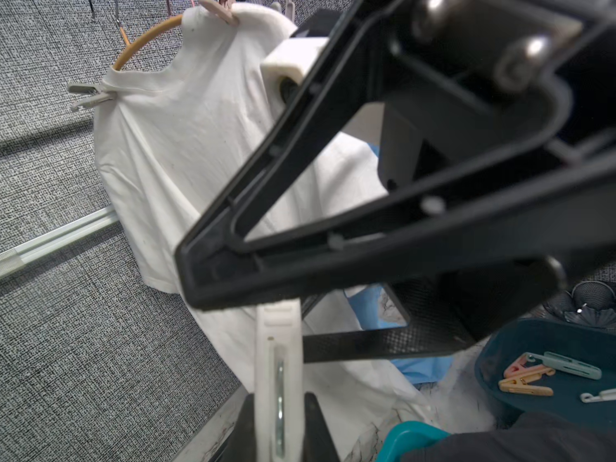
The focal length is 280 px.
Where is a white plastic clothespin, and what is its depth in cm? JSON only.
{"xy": [278, 399], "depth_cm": 7.9}
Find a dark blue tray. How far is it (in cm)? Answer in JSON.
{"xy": [595, 344], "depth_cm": 37.9}
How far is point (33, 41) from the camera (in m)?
0.47
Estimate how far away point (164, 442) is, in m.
0.59
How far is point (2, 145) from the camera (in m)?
0.45
